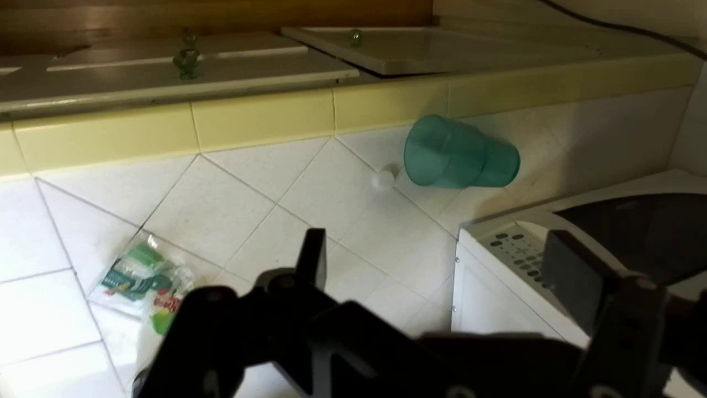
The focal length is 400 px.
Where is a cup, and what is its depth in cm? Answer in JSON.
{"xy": [461, 155], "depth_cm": 47.1}
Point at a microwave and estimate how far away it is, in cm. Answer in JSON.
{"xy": [502, 309], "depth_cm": 55.0}
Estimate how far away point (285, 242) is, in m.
0.533
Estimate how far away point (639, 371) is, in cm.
7.5
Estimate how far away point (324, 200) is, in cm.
52.5
